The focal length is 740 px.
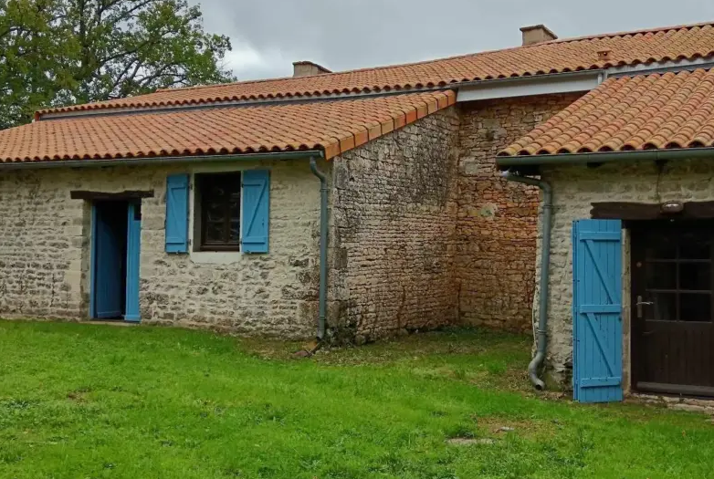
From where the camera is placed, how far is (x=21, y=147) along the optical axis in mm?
13516

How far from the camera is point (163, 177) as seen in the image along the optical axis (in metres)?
11.7

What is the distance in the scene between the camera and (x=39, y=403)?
21.8 ft

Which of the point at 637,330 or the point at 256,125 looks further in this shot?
the point at 256,125

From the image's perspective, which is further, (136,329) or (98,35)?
(98,35)

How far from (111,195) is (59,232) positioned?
118 cm

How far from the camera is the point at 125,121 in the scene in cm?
1481

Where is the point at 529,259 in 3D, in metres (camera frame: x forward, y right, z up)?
(12.58, 2.96, -0.34)

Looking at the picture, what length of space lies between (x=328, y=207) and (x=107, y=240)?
4614mm

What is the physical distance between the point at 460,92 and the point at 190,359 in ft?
22.6

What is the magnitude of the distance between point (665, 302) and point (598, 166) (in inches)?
63.1

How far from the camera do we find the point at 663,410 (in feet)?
23.9

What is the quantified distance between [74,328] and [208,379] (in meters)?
4.45

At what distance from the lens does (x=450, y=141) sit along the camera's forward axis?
1310cm

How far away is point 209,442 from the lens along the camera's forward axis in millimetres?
5572

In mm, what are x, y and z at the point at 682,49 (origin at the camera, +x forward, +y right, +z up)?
(11915, 5348, 3121)

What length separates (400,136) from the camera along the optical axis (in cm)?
1178

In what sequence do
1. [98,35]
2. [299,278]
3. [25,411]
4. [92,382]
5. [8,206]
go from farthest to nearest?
1. [98,35]
2. [8,206]
3. [299,278]
4. [92,382]
5. [25,411]

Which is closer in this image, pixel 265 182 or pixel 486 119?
pixel 265 182

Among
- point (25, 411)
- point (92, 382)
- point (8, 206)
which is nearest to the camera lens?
point (25, 411)

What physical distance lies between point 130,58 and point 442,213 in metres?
20.6

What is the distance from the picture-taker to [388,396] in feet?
24.0

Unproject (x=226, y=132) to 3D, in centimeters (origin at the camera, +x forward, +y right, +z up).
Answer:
(1191, -207, 171)
